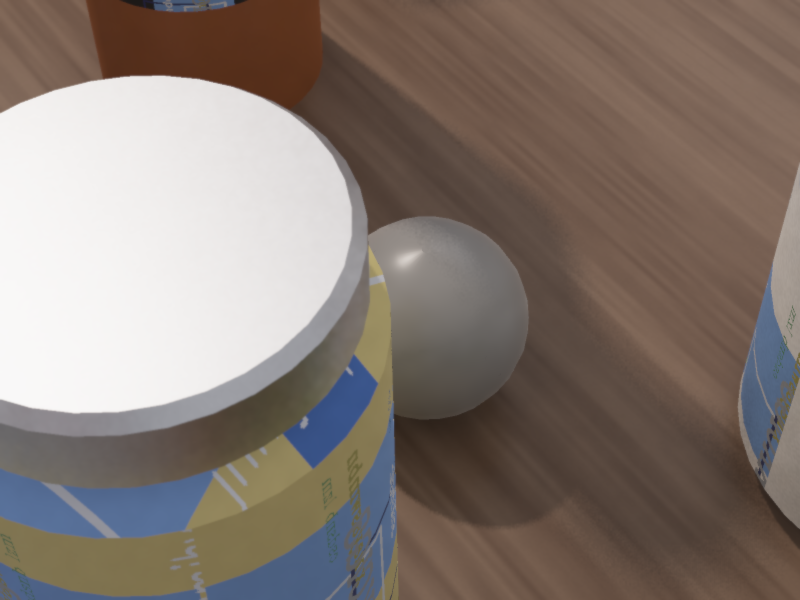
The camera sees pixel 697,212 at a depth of 357 mm.
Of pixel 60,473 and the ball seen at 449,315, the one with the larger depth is the ball seen at 449,315.
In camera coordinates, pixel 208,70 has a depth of 361 mm.
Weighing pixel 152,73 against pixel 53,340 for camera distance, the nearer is pixel 53,340.
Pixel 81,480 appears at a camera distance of 177 mm.
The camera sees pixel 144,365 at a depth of 174 mm.
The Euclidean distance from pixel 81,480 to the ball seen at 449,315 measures 122 mm.
